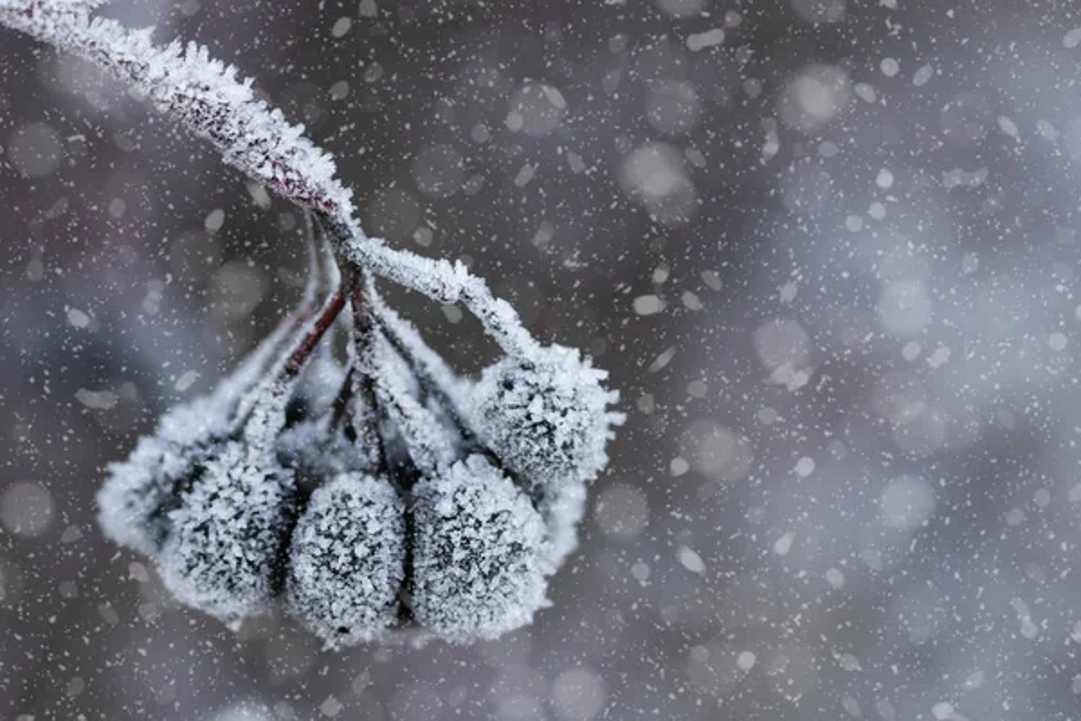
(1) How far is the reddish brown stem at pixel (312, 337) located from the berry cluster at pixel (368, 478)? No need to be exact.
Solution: about 0.01 m
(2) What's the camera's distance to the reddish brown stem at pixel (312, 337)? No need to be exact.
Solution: about 0.10 m
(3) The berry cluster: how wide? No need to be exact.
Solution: about 0.03 m
